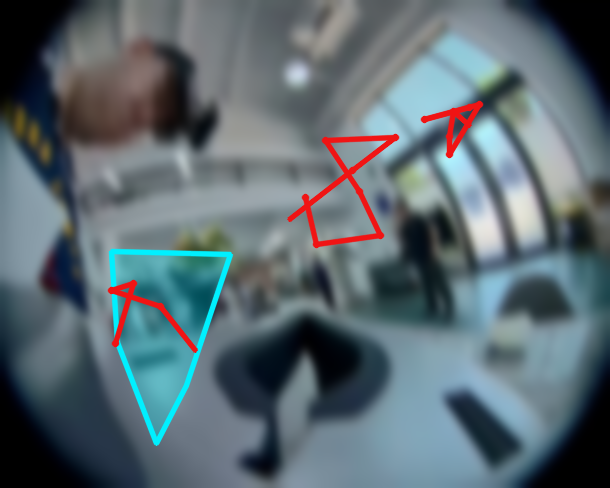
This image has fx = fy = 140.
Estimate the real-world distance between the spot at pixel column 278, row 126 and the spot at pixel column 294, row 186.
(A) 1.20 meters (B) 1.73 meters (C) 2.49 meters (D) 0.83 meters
(C)
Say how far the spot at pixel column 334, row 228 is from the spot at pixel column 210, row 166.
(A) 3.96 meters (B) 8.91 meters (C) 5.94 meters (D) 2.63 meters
(A)
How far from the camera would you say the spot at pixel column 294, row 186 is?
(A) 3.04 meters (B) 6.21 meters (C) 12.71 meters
(A)
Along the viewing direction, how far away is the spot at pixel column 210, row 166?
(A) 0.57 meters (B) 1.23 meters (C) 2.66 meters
(C)
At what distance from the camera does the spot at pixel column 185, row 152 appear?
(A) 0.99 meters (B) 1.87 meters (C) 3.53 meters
(C)
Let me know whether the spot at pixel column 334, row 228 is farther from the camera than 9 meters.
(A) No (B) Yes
(A)
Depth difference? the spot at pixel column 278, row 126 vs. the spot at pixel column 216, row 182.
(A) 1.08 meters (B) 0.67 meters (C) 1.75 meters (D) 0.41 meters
(A)
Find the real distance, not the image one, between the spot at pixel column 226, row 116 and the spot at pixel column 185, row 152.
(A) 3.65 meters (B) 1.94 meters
(B)
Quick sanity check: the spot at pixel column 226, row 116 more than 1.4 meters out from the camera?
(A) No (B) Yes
(B)
